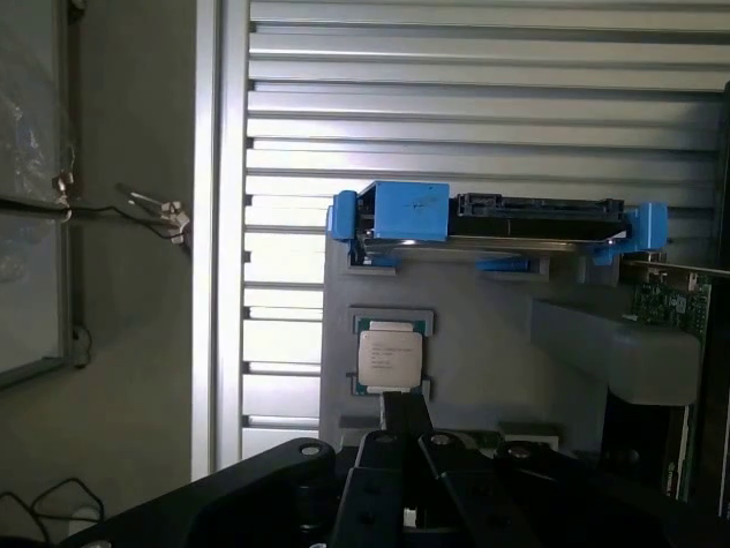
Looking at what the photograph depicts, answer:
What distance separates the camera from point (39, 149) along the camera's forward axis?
0.996m

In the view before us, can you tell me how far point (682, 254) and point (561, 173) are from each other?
10.2 cm

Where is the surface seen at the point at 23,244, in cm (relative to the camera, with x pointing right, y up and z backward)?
(-76.6, 6.7, -100.5)

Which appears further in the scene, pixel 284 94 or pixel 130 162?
pixel 130 162

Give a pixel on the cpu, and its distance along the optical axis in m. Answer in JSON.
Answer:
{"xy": [392, 353], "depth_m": 0.303}

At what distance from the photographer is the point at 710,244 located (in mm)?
312

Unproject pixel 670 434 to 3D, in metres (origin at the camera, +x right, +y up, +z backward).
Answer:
(0.164, -0.086, -0.241)

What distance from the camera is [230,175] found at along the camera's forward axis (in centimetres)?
32.2

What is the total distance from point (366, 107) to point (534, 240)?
19.3 cm

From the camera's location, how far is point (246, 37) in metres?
0.317

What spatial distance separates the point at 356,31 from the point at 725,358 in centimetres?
33.6

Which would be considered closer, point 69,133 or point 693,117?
point 693,117

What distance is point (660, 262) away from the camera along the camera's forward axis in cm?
25.7

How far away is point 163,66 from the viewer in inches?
43.50

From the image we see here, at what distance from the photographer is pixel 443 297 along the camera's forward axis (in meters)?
0.312

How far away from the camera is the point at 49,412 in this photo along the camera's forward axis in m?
1.177

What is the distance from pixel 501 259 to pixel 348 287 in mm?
103

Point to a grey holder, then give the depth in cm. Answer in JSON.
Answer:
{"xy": [480, 344], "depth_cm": 31.3}
